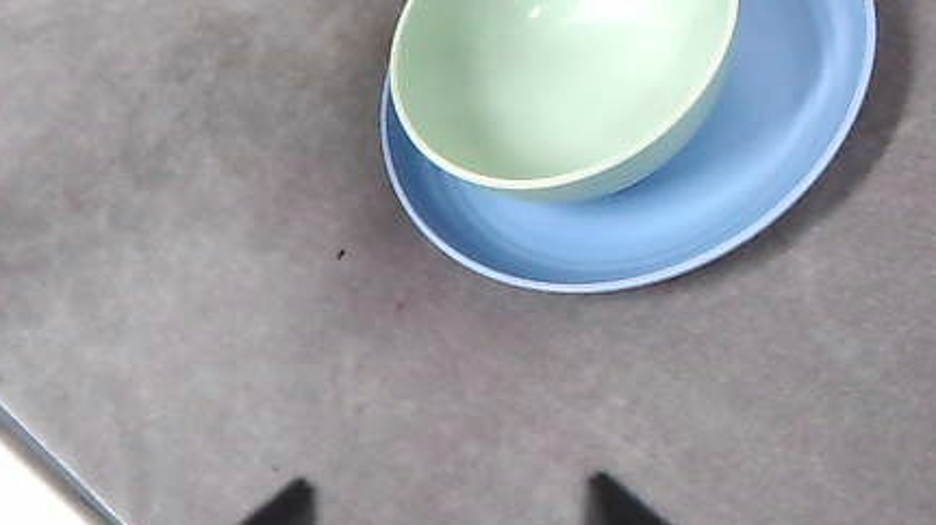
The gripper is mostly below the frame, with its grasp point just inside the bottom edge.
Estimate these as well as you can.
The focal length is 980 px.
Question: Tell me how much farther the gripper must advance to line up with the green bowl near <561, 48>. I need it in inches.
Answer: 13.2 in

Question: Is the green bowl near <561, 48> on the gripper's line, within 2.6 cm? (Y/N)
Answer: N

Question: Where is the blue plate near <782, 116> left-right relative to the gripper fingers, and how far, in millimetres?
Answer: right: 129 mm

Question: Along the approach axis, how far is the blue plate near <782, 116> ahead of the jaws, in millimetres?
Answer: 268 mm

